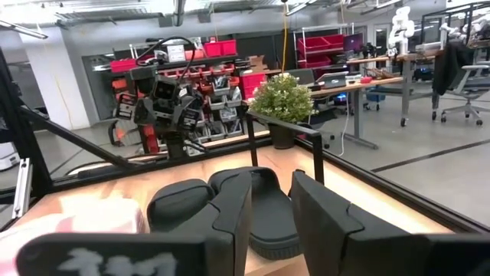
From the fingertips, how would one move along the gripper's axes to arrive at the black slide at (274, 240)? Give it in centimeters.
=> right: 2.2, then down: 15.2, then forward: 12.9
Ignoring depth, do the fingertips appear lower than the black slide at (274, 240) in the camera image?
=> no
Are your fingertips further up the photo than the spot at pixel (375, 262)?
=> yes
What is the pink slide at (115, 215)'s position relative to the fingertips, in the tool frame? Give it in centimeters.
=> left: 19.9, then down: 17.1, then forward: 19.7
